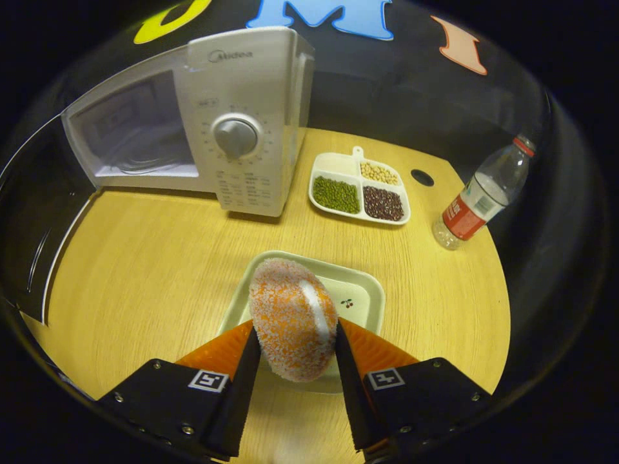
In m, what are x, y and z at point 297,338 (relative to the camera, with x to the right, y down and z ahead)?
(-0.006, 0.071, 0.107)

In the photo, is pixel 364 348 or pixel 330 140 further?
pixel 330 140

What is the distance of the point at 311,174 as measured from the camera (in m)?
0.311

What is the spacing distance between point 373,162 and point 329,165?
0.089 m

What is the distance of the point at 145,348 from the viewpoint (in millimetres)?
138

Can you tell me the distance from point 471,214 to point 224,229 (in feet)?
1.062

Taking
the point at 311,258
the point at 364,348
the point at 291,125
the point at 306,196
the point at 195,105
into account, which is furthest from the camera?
the point at 306,196

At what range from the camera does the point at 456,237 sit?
243mm

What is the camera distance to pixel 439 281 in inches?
9.14

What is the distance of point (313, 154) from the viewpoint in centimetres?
36.1

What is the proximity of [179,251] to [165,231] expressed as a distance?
1.84 inches

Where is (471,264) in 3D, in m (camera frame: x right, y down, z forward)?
(0.266, 0.057, 0.253)

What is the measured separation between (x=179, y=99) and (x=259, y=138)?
0.346 feet

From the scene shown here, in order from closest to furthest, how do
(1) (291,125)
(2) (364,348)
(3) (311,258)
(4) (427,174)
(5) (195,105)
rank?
(2) (364,348)
(5) (195,105)
(1) (291,125)
(3) (311,258)
(4) (427,174)

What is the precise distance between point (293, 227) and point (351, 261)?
0.287 feet

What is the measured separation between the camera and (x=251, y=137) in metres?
0.152

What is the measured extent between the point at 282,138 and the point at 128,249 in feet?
0.867

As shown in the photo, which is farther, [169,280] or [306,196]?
[306,196]

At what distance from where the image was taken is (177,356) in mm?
145

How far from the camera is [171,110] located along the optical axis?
341 mm

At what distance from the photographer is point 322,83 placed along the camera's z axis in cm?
33.1

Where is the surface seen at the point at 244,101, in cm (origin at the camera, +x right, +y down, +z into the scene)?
(-4.8, -11.6, 12.3)

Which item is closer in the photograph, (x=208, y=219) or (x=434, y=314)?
(x=434, y=314)
